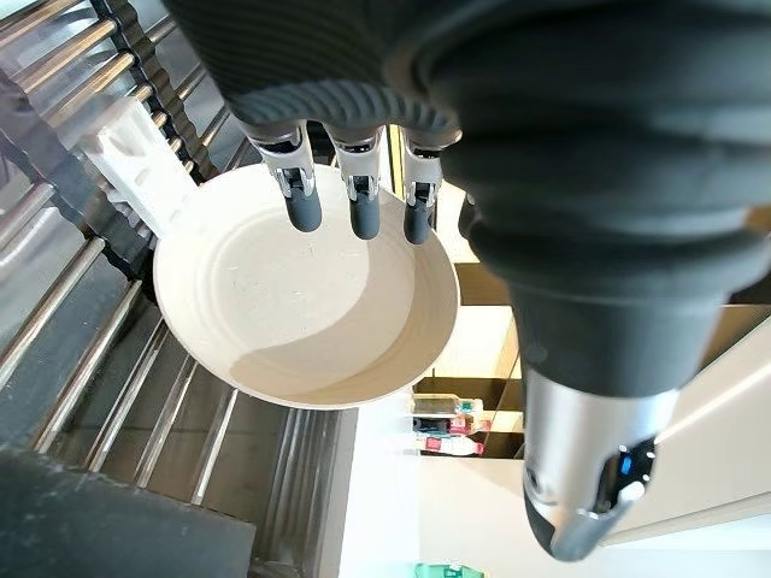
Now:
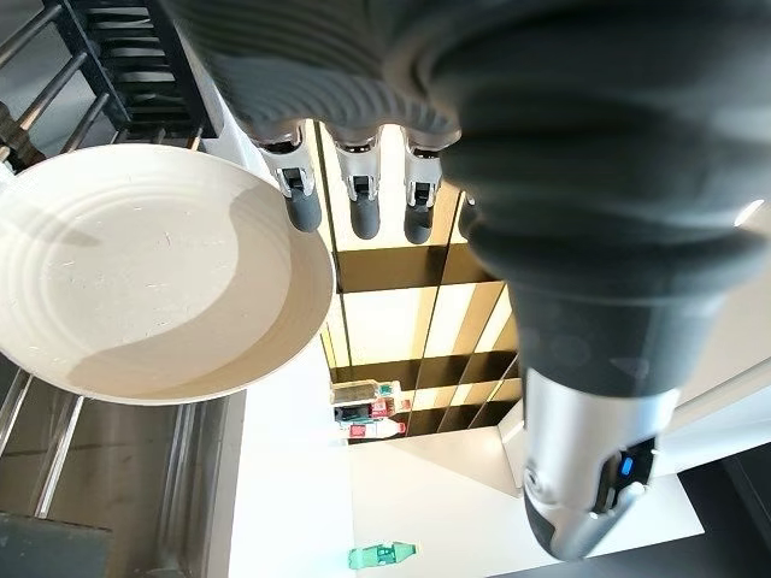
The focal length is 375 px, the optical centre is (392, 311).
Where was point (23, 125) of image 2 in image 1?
[204, 142]
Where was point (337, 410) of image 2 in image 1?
[416, 420]
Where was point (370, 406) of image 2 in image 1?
[449, 421]
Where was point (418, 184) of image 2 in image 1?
on the gripper
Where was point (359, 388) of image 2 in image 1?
[439, 401]
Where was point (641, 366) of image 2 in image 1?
on the gripper
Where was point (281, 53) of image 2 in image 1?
on the gripper
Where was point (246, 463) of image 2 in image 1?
[356, 469]
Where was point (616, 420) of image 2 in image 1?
on the gripper
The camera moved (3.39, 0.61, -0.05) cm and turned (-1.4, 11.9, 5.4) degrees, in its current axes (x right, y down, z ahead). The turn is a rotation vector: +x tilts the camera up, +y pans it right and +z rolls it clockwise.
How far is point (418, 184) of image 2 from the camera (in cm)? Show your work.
In image 1: it moves with the camera, so can't triangulate
Depth by eye ~ 16.1 cm
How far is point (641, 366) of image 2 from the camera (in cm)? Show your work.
In image 1: it moves with the camera, so can't triangulate
Depth by eye ~ 6.1 cm
